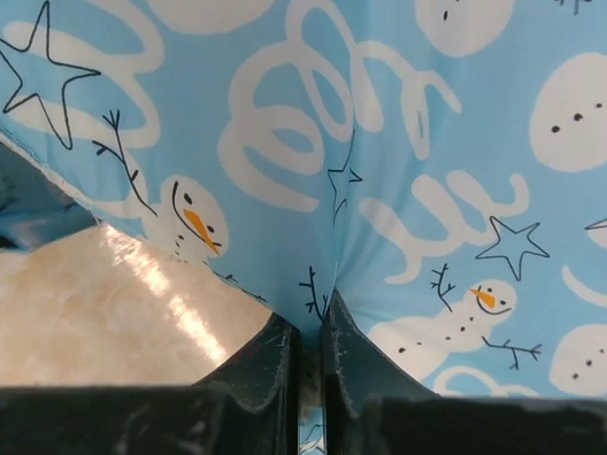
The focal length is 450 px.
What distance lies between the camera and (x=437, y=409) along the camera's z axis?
0.033m

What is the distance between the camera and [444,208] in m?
0.157

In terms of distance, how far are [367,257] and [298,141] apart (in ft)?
0.160

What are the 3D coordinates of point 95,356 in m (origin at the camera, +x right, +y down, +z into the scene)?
(-0.093, 0.058, 0.204)

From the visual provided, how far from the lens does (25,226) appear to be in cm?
14.4

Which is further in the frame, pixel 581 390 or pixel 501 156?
pixel 581 390

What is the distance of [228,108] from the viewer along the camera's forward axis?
0.136 metres

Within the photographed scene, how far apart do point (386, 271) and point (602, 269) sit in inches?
3.24

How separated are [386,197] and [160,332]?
0.377 feet

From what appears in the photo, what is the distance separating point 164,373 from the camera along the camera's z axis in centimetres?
20.4

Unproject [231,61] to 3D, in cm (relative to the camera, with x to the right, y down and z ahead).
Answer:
(-2.1, -4.8, 13.3)

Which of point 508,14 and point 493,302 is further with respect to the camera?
point 493,302

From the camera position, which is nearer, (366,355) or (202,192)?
(366,355)

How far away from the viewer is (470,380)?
17.5 cm

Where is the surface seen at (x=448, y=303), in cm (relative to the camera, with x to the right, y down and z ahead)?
(5.6, 2.9, 17.0)

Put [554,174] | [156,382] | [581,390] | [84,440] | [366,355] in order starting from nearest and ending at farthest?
[84,440], [366,355], [554,174], [581,390], [156,382]

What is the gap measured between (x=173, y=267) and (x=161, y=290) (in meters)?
0.012

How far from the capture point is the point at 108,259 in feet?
0.611

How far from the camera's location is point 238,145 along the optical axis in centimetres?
13.8

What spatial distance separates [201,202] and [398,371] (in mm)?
85

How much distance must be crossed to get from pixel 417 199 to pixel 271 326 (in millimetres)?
75

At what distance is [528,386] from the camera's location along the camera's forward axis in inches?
6.88

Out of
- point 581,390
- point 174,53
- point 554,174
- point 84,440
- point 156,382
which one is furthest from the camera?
point 156,382
